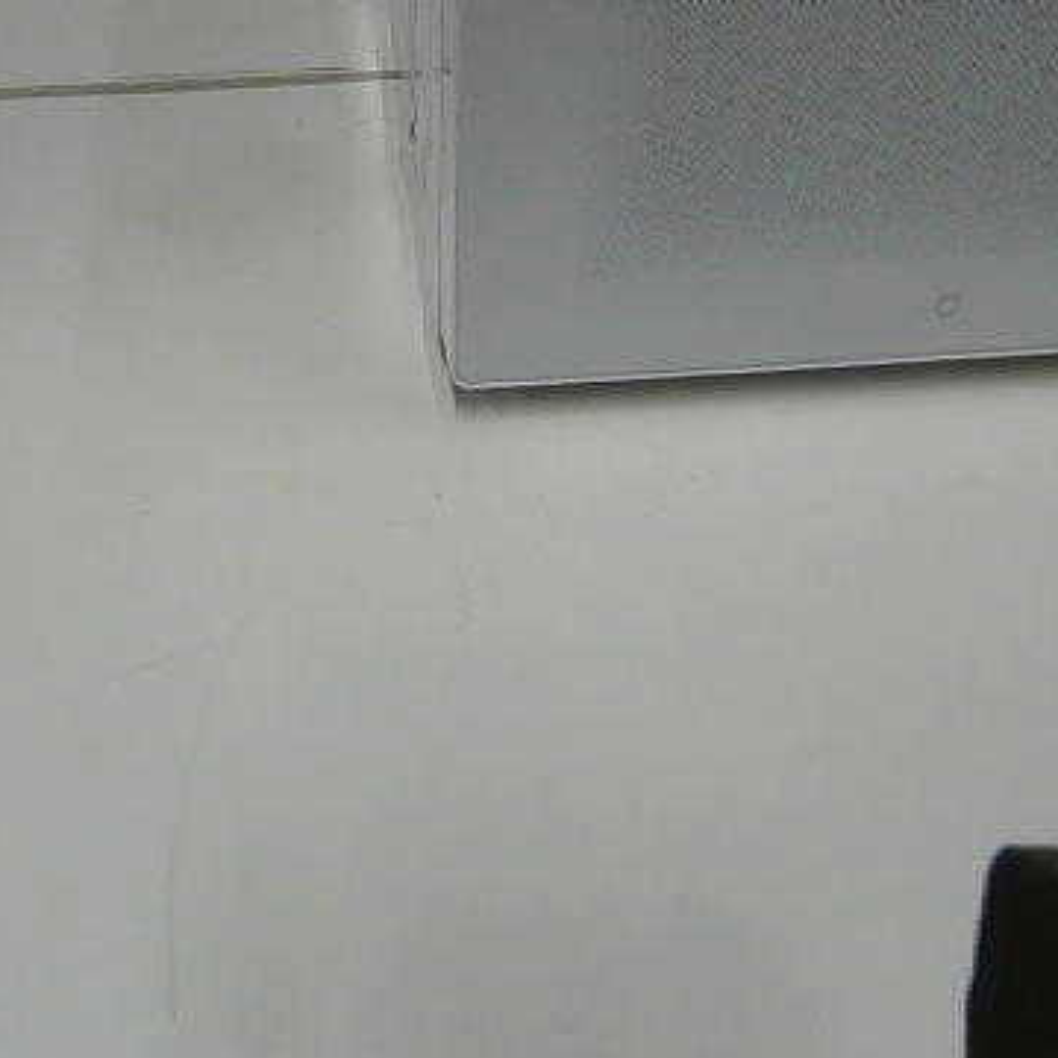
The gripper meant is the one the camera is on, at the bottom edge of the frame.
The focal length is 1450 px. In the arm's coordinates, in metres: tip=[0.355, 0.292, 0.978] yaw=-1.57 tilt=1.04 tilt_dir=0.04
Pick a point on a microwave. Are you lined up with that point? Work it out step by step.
Microwave: pixel (883, 174)
Going straight down, the gripper lands: below the image
Error right in the image ≈ 0.151 m
Error up in the image ≈ 0.372 m
Image right, in the arm's axes = (cos(yaw), sin(yaw)) = (cos(-1.57), sin(-1.57)) = (0.001, -1.000)
Image up, in the arm's axes = (-sin(yaw), cos(yaw)) = (1.000, 0.001)
Move = error right * image right + error up * image up = 0.151 * (0.001, -1.000) + 0.372 * (1.000, 0.001) = (0.372, -0.151) m
Goal = tip + move = (0.355, 0.292) + (0.372, -0.151) = (0.727, 0.141) m
Distance to move = sqrt(0.372^2 + (-0.151)^2) = 0.401 m
Lined up (within 0.02 m)? 0.401 >= 0.02, so no
